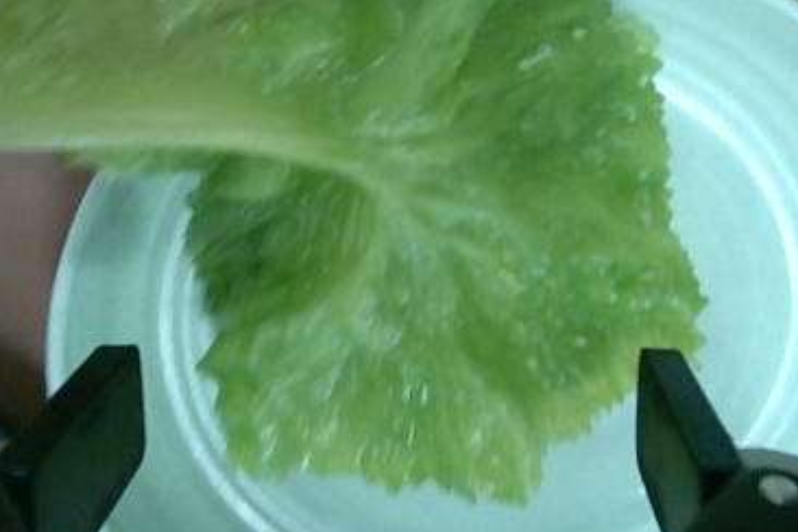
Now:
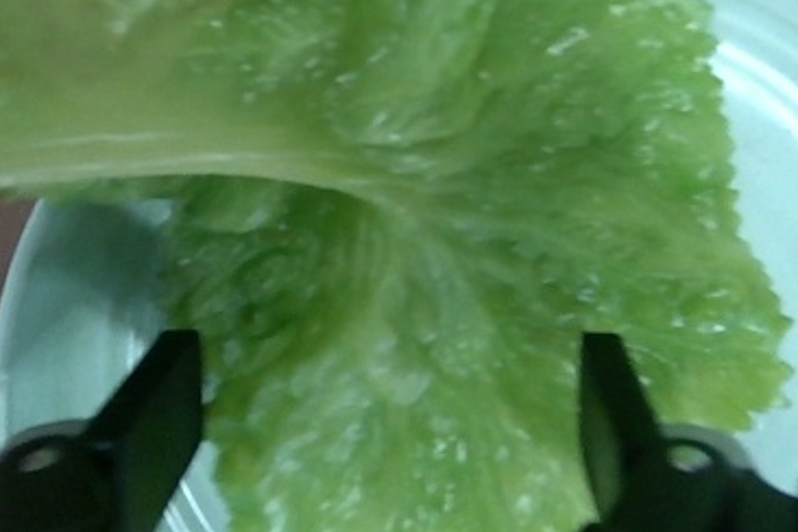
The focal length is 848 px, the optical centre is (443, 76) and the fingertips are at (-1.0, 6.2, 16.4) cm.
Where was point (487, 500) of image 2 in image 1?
[444, 434]
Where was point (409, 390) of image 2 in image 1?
[385, 341]
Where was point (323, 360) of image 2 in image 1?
[314, 314]
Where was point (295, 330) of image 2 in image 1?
[291, 286]
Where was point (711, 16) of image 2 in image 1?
[659, 43]
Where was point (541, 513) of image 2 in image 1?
[490, 447]
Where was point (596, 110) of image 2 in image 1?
[555, 116]
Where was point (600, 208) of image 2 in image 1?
[555, 199]
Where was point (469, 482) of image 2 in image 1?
[430, 420]
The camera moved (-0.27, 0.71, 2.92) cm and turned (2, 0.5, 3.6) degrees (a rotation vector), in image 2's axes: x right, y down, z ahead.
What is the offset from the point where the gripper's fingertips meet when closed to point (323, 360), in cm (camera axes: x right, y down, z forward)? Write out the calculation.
In image 1: (314, 314)
Lens distortion: small
Without the rotation = (314, 314) rotated by (-2, -0.5, -3.6) degrees = (321, 355)
Disparity in y = 355 − 360 = -5 px, too small to triangulate
Depth ≈ 14.5 cm
Right of the camera = (x − centre x) × depth ÷ focal length = (323 − 443) × 14.5 ÷ 848 = -2.1 cm
Down from the camera = (y − centre y) × depth ÷ focal length = (360 − 76) × 14.5 ÷ 848 = 4.9 cm
Offset = (right, down, depth) − fingertips = (-2.1, 4.9, 14.5) − (-1.0, 6.2, 16.4) = (-1.1, -1.3, -1.9) cm
Between the fingers? maybe
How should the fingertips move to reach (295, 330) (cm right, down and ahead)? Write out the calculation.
In image 1: (291, 286)
Lens distortion: small
Without the rotation = (291, 286) rotated by (-2, -0.5, -3.6) degrees = (296, 328)
Disparity in y = 328 − 330 = -2 px, too small to triangulate
Depth ≈ 14.6 cm
Right of the camera = (x − centre x) × depth ÷ focal length = (295 − 443) × 14.6 ÷ 848 = -2.5 cm
Down from the camera = (y − centre y) × depth ÷ focal length = (330 − 76) × 14.6 ÷ 848 = 4.4 cm
Offset = (right, down, depth) − fingertips = (-2.5, 4.4, 14.6) − (-1.0, 6.2, 16.4) = (-1.5, -1.8, -1.8) cm
Between the fingers? no
